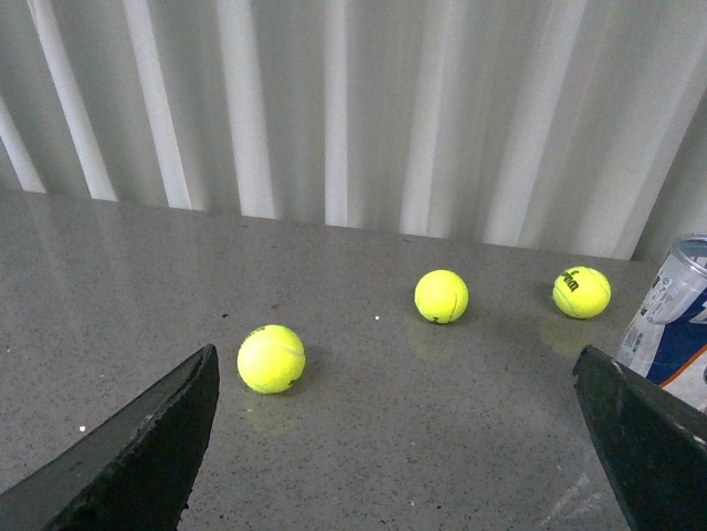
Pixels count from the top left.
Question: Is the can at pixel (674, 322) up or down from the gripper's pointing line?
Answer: down

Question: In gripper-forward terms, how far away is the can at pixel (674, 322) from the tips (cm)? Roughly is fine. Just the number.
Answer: 19

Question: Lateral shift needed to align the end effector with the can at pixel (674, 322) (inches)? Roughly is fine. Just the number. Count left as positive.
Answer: -9

